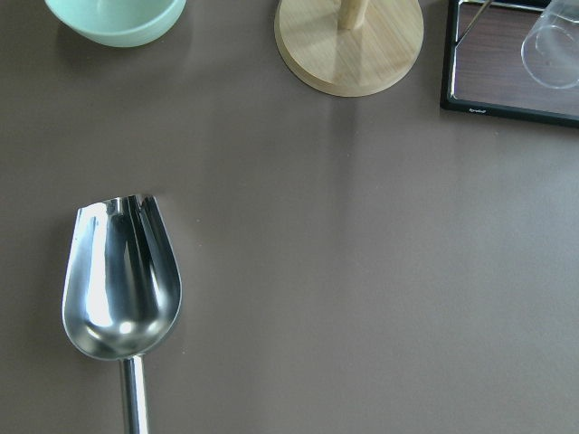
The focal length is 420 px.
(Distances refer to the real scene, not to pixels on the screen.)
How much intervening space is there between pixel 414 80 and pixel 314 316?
25.1 centimetres

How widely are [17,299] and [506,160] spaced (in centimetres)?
47.0

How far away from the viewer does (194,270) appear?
37.9 centimetres

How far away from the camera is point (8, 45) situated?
1.363ft

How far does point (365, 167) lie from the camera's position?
39.9cm

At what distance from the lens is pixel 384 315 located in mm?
375

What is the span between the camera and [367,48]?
16.22 inches

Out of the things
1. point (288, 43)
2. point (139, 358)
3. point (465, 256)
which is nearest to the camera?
point (139, 358)

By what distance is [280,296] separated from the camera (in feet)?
1.24

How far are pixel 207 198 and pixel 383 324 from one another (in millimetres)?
197

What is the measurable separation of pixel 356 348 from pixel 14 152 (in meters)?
0.37

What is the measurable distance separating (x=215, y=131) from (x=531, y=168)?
30.6 centimetres

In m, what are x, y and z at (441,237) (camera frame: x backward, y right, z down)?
(-0.389, 0.140, 0.020)

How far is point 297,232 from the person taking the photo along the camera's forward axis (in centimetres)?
38.7

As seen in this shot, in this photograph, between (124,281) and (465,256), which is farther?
(465,256)

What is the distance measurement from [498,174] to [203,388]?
1.103ft

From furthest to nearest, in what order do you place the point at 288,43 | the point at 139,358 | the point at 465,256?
the point at 288,43
the point at 465,256
the point at 139,358

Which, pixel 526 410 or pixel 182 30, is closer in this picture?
pixel 526 410

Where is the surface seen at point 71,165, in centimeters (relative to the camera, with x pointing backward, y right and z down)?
(-39.5, -20.6, -4.7)

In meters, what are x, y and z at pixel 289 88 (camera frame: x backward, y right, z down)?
(-0.413, -0.001, -0.126)

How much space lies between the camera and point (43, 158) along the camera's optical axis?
1.297 feet

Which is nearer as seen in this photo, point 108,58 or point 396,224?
point 396,224

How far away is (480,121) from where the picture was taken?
41.0cm
